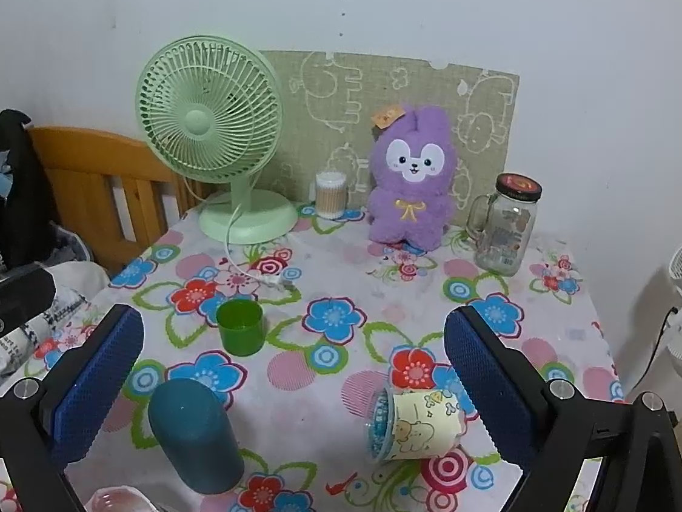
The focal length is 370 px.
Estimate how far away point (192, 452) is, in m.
0.197
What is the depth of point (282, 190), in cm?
72.9
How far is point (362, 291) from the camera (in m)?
0.489
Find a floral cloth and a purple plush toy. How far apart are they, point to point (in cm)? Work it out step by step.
Floral cloth: at (354, 315), depth ≈ 44.9 cm
Purple plush toy: at (411, 159), depth ≈ 54.4 cm
Offset across the image ≈ 23.0 cm
Depth offset = 54.4 - 44.9 = 9.5 cm
Distance = √(offset across the image² + depth offset²) = √(23.0² + 9.5²) = 24.9 cm
